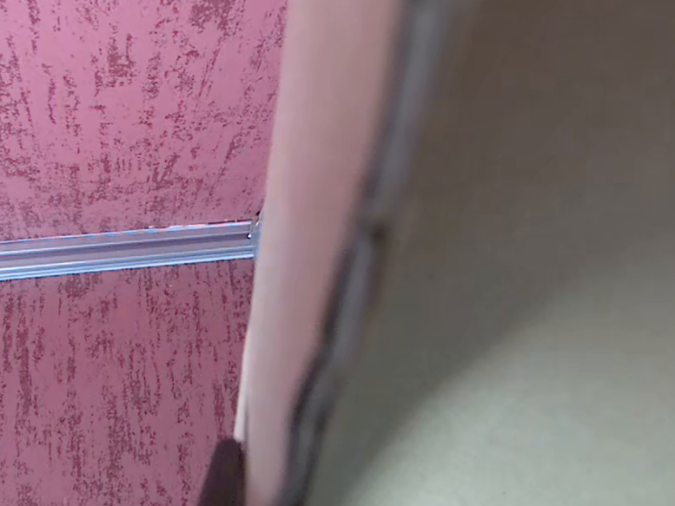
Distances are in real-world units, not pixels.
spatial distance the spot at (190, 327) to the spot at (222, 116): 313 millimeters
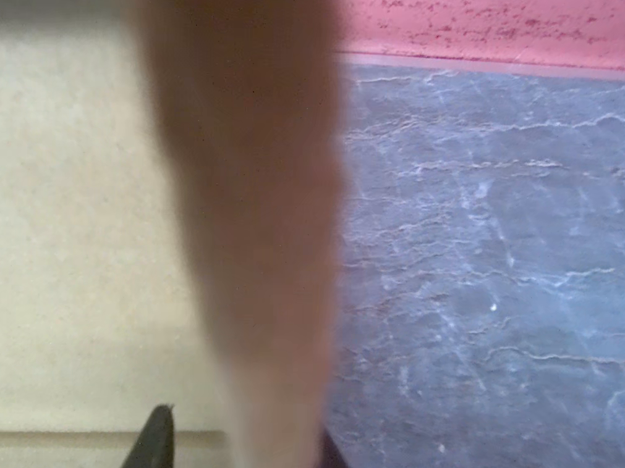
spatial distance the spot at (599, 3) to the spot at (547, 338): 197 millimeters
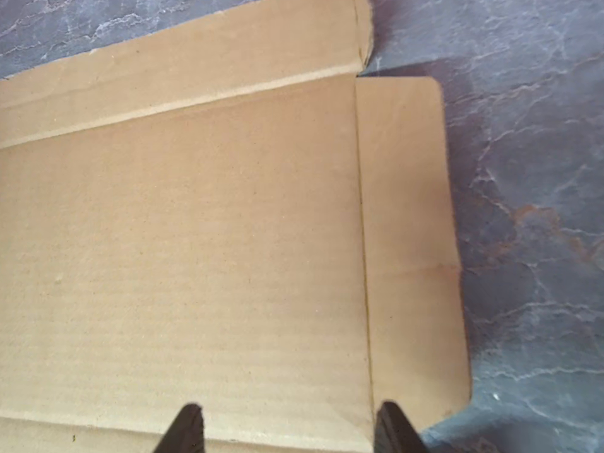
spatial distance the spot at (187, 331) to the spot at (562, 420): 159 millimeters
